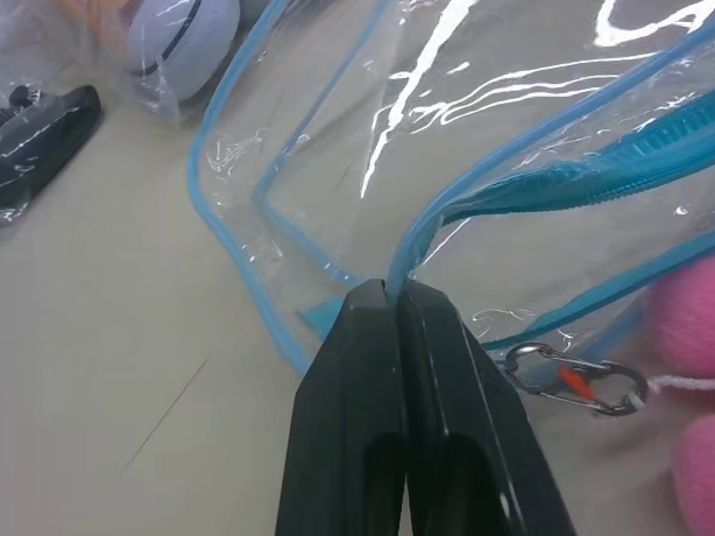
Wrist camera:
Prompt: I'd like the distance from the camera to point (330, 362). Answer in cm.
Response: 6.8

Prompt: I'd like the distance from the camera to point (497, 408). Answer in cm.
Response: 6.2

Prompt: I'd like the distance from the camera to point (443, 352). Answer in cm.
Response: 6.8

